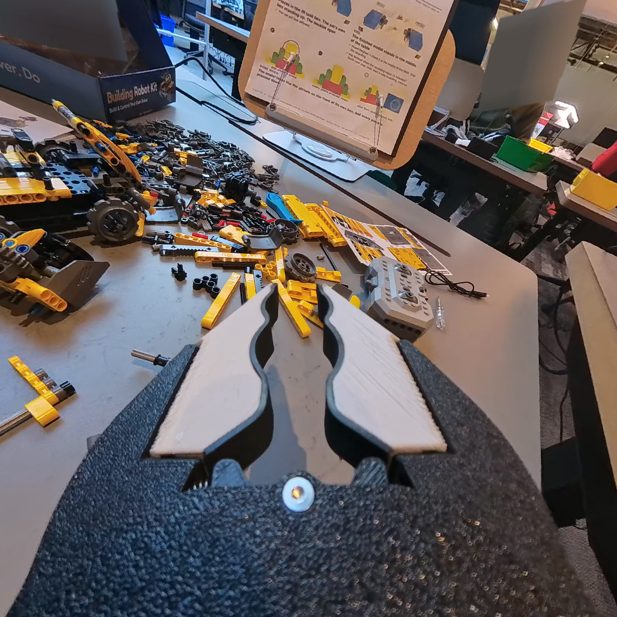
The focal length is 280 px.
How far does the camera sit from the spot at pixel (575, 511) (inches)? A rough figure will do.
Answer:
11 in
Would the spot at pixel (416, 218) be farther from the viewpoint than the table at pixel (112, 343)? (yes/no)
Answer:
Yes
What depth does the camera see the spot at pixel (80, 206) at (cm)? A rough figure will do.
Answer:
24 cm
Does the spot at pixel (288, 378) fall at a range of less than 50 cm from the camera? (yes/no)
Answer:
Yes
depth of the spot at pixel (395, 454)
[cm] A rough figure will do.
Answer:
6 cm
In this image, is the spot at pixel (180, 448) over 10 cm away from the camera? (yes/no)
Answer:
No
